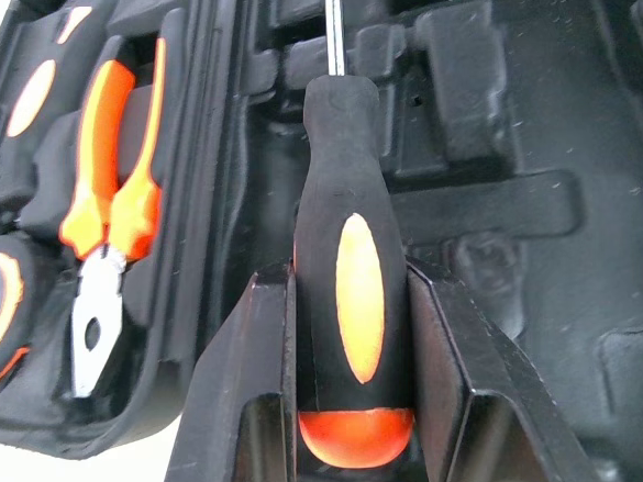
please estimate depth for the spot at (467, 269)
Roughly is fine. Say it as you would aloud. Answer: Eleven centimetres
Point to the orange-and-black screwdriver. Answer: (346, 236)
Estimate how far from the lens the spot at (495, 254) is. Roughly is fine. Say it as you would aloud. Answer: Eleven centimetres
